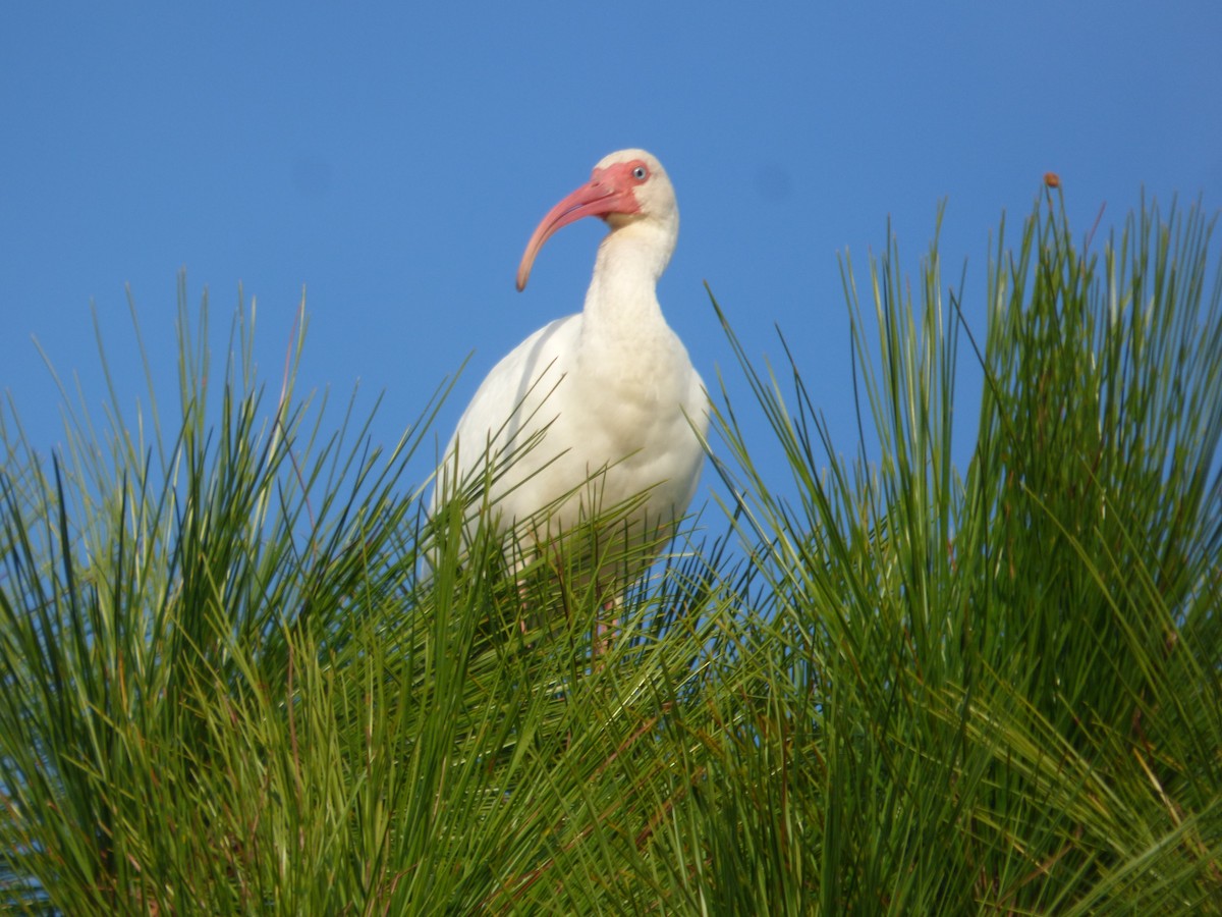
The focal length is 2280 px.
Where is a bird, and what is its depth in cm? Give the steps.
Pixel: (594, 391)
Edge pixels: (561, 549), (642, 149)
Size in the image = sqrt((642 - 561)**2 + (549 - 149)**2) = 408 px
True size ~ 35.0 cm
Distance from the camera = focal length * true size / size in the image = 2280 * 35.0 / 408 = 195.6 cm
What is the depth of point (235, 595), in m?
1.26
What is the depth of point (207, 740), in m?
1.24
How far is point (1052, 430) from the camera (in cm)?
114.0
